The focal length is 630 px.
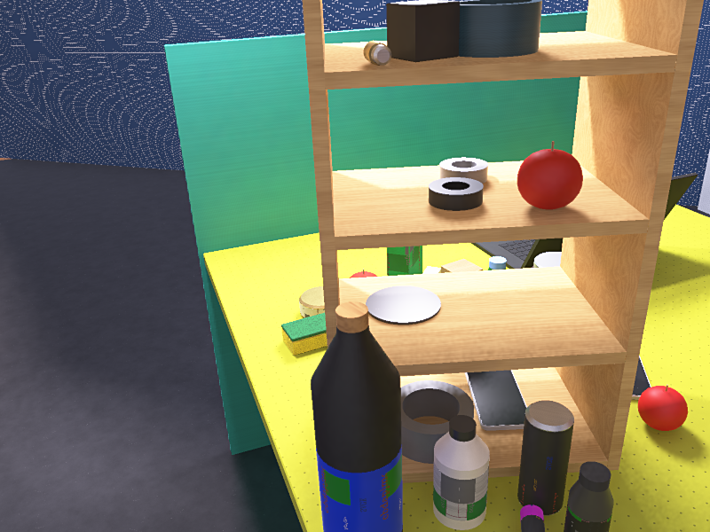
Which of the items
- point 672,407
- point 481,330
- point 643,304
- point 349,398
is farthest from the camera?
point 672,407

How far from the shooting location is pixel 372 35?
141.6 centimetres

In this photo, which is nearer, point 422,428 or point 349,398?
point 349,398

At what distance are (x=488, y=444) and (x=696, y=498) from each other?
250 mm

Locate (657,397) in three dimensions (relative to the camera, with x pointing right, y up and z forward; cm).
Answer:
(40.7, -17.7, 85.1)

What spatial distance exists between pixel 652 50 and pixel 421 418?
543 mm

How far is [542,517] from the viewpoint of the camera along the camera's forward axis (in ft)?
2.362

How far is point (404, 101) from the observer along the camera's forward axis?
4.937 feet

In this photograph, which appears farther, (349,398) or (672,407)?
(672,407)

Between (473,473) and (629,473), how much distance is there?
0.243 metres

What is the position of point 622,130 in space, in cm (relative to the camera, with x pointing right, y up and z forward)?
(30.0, 15.2, 70.8)

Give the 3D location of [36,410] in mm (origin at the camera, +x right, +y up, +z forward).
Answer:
(-986, -447, 1959)

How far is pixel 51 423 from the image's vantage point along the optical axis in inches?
74.71

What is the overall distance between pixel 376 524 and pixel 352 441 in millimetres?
113

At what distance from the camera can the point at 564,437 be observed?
2.274 ft

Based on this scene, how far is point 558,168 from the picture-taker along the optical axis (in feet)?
2.155

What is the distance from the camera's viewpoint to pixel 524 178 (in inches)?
26.60

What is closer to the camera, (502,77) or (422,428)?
(502,77)

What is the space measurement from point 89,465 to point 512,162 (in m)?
1.451

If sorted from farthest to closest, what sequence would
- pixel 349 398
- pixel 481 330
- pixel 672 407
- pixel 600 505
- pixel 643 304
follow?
1. pixel 672 407
2. pixel 481 330
3. pixel 643 304
4. pixel 600 505
5. pixel 349 398

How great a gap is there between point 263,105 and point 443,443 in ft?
3.041

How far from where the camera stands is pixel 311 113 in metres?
0.597

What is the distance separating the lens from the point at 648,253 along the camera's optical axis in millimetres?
675
